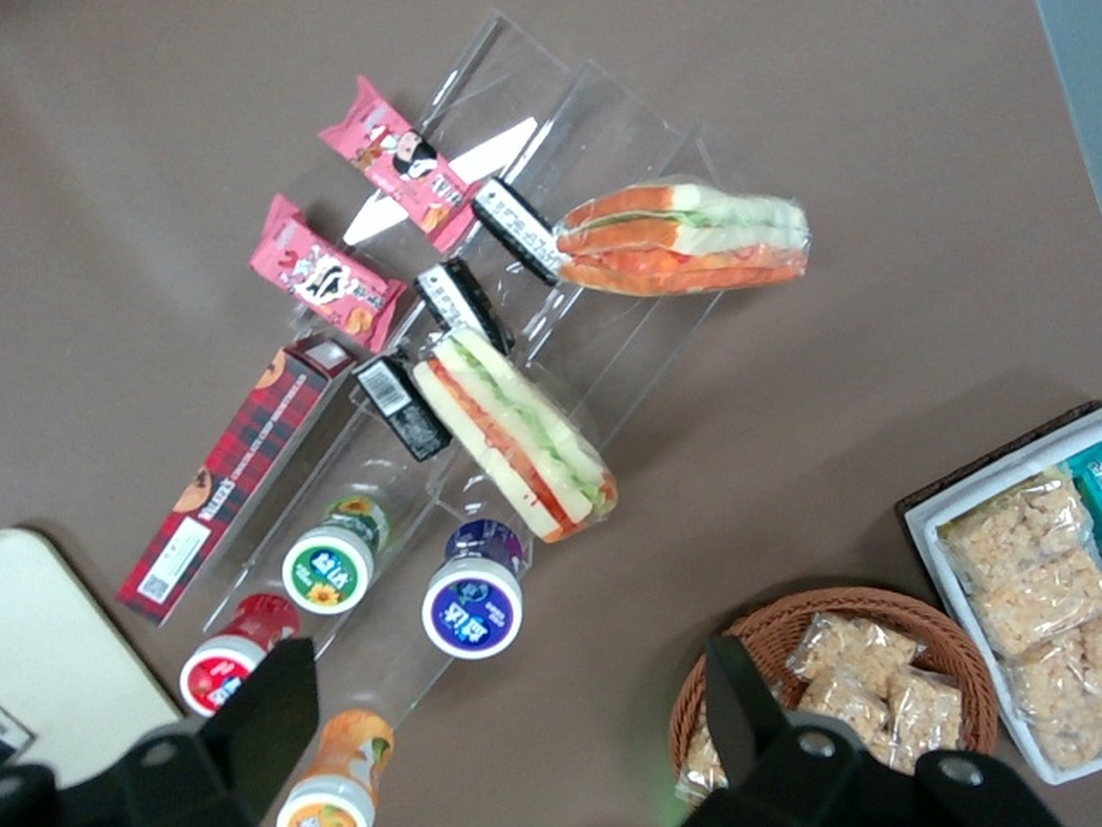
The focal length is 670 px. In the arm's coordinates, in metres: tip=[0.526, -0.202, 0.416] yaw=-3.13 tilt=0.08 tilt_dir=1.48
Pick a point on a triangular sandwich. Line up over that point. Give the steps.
Triangular sandwich: at (517, 435)
Going straight down, the gripper lands at: (544, 434)
Gap right in the image: about -0.015 m
Gap up in the image: about -0.002 m
Image right, in the arm's axes = (cos(yaw), sin(yaw)) = (cos(-3.13), sin(-3.13)) = (-1.000, -0.012)
Image up, in the arm's axes = (-sin(yaw), cos(yaw)) = (0.012, -1.000)
Move = gap right * image right + gap up * image up = -0.015 * (-1.000, -0.012) + (-0.002) * (0.012, -1.000) = (0.015, 0.002) m
Target = tip + move = (0.526, -0.202) + (0.015, 0.002) = (0.541, -0.200) m
Distance to move = sqrt(0.015^2 + 0.002^2) = 0.015 m
Lined up before moving (within 0.02 m)? 0.015 < 0.02, so yes
